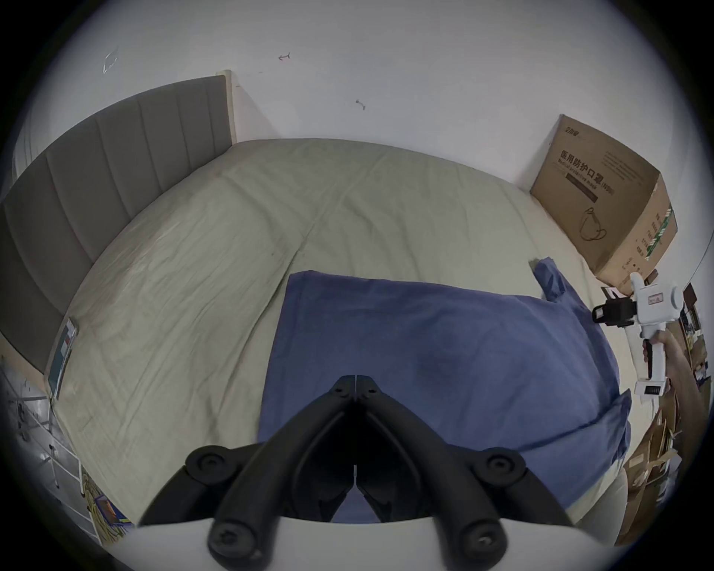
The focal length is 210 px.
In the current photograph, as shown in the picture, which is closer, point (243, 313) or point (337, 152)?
point (243, 313)

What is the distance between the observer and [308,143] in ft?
2.267

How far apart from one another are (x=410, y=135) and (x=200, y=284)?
3.001ft

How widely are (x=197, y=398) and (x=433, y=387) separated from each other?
0.242m

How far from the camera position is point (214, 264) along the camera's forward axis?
0.266m

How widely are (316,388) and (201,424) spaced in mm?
128

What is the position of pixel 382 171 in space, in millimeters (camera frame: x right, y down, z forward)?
(71, -321, 533)

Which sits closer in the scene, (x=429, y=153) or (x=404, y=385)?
(x=404, y=385)

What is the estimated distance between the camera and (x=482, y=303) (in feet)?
0.870

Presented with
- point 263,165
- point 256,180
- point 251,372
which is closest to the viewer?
point 251,372

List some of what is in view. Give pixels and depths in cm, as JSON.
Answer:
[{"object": "shirt", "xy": [444, 347], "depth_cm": 22.0}]

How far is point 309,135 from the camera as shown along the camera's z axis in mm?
758

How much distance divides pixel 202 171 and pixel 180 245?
435mm

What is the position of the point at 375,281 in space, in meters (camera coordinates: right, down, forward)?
(0.023, -0.006, 0.270)

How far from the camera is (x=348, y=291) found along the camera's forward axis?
10.02 inches

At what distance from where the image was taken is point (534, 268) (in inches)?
13.72

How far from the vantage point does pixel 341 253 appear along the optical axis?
301 mm

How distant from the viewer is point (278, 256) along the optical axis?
0.941 feet
